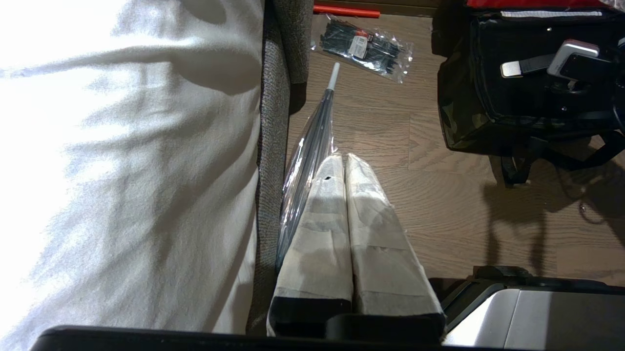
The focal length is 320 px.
From where the picture was taken, pixel (439,149) is about 677 mm away.
The camera sees pixel (226,168) at a depth of 238 mm.
Depth-wise, of pixel (7,199) and pixel (479,243), the nearer is pixel (7,199).
The nearer to the camera, of pixel (97,250) and pixel (152,245), is pixel (97,250).
The straight-line distance between pixel (97,250) and pixel (531,263) is 755 mm.
The distance between the camera and pixel (531,263) comes out to 645 mm.
